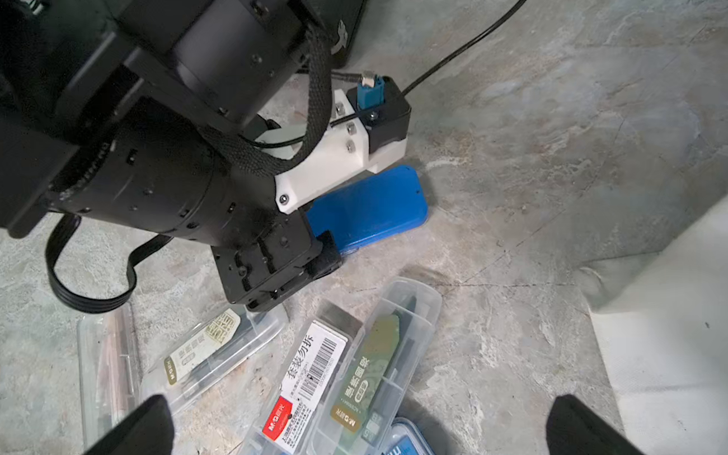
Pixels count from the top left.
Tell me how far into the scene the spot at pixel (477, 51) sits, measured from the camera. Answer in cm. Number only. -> 34.6
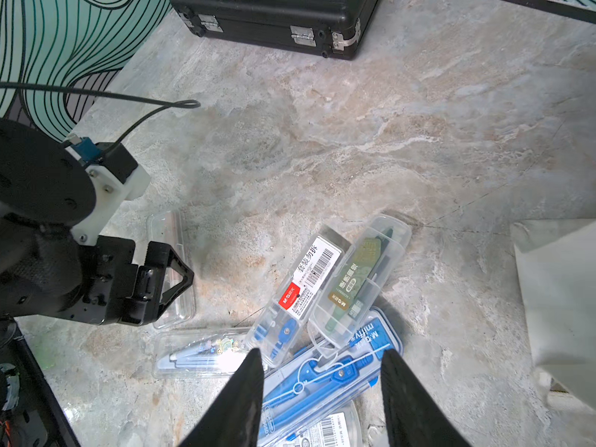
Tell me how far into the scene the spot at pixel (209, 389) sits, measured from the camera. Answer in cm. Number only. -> 28.3
